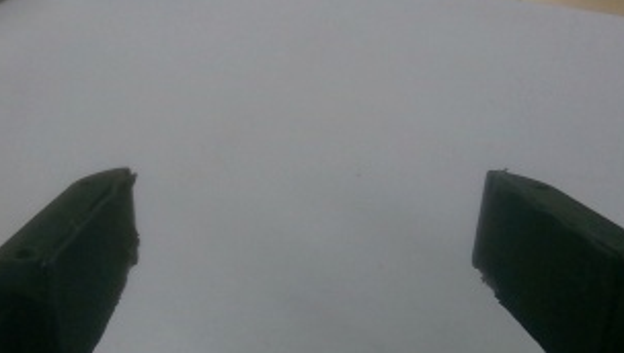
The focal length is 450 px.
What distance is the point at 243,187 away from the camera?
0.780 feet

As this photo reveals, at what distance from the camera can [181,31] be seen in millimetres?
341

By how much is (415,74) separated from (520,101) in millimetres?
64

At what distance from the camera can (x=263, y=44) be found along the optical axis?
0.328 m

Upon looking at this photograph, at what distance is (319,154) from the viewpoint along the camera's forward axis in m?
0.254

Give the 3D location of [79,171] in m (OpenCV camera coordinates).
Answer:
(-0.134, -0.003, 0.244)

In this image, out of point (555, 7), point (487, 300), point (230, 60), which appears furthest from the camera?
point (555, 7)

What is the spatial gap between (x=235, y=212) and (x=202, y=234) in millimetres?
20

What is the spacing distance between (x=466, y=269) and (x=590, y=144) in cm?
11.5

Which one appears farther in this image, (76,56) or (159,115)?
(76,56)

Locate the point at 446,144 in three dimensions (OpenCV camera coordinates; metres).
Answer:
(0.075, -0.018, 0.259)

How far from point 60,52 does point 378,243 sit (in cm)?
28.1

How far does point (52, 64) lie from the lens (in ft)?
1.029

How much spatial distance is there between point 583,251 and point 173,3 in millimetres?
375

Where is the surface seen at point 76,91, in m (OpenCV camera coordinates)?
(-0.163, -0.059, 0.293)

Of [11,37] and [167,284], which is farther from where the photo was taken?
[11,37]

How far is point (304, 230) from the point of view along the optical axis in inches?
8.68

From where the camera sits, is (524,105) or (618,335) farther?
(524,105)

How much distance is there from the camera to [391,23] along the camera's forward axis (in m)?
0.343

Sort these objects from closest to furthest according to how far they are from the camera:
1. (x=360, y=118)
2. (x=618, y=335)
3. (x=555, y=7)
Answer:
(x=618, y=335)
(x=360, y=118)
(x=555, y=7)

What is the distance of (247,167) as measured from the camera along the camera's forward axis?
0.247 metres

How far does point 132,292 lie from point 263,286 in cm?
6.0

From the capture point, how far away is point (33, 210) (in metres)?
0.226
